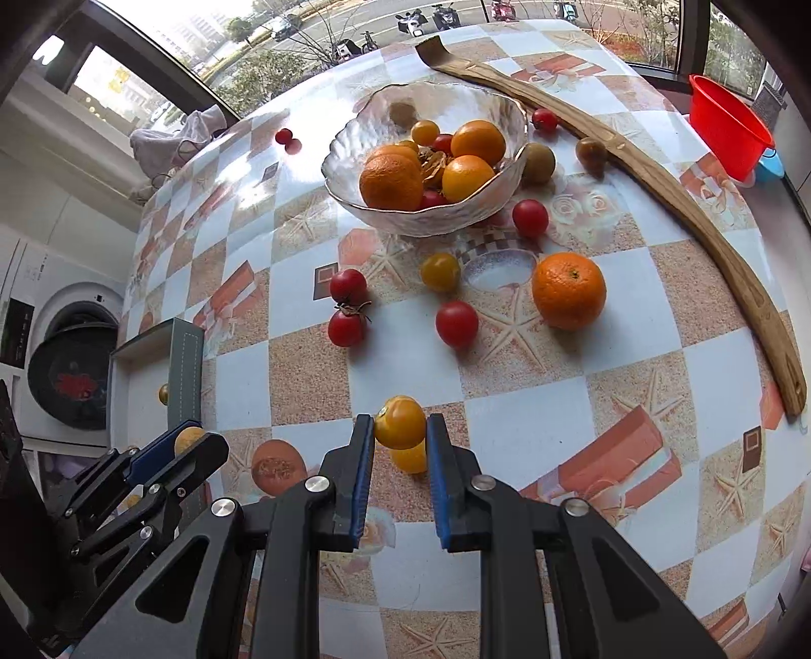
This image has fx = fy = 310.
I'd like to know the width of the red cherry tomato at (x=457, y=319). 0.022 m.
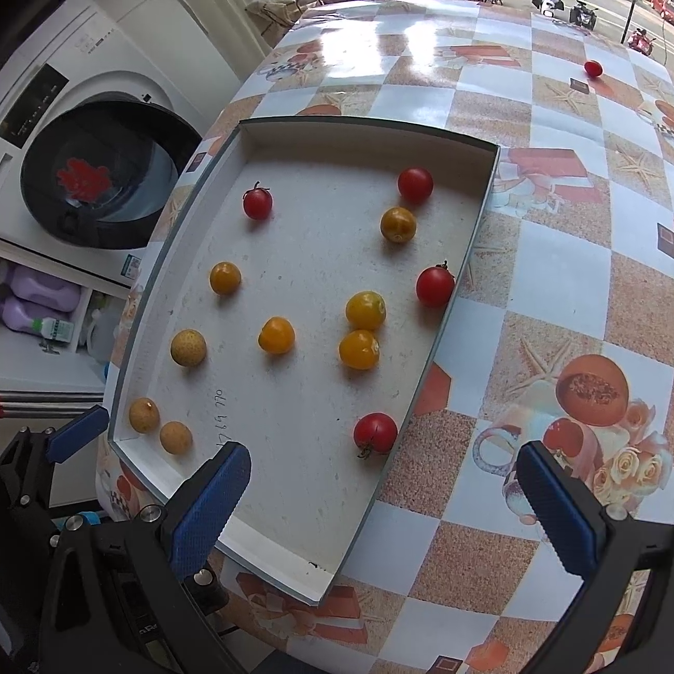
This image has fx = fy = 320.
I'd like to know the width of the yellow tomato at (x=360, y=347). 0.022 m.
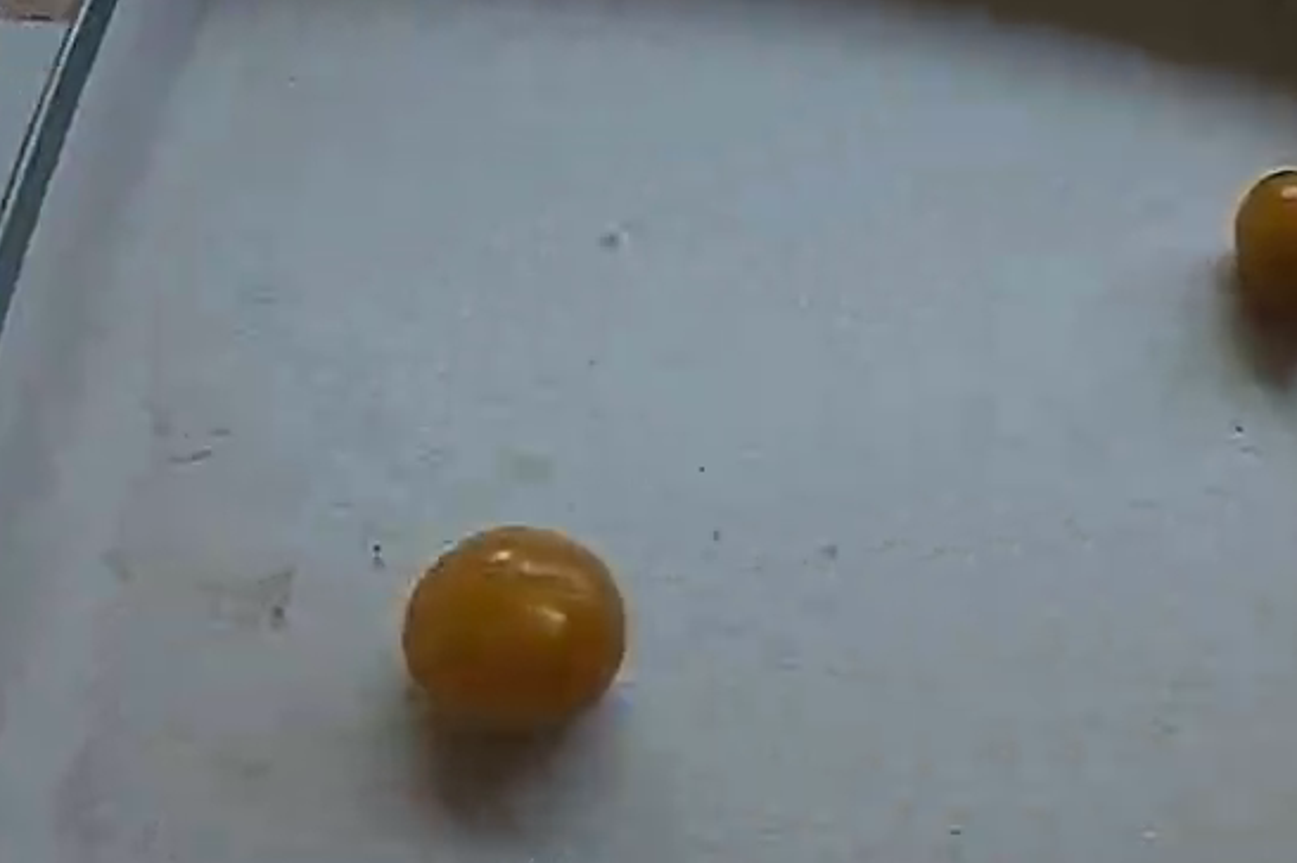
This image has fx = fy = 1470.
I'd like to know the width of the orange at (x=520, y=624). 0.023 m.
